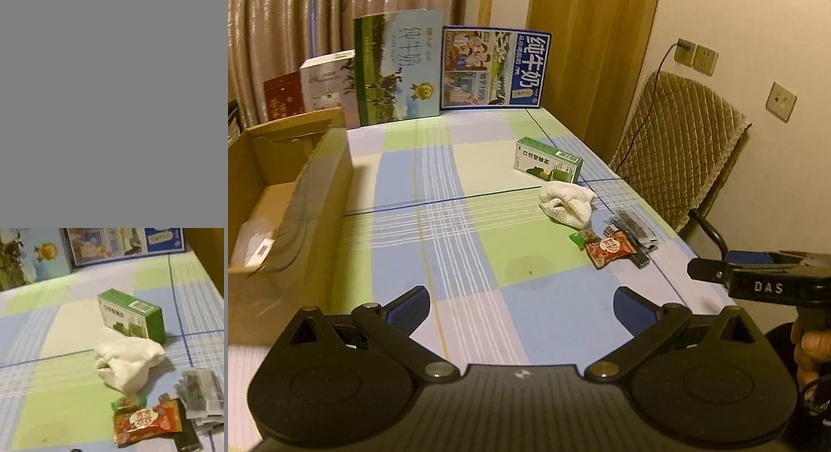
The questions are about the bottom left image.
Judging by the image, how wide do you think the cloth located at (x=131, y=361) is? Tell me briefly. Edge to edge, the cloth located at (x=131, y=361) spans 68 millimetres.
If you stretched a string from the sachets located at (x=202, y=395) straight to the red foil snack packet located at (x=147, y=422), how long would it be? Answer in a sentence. The direct distance between the sachets located at (x=202, y=395) and the red foil snack packet located at (x=147, y=422) works out to 63 millimetres.
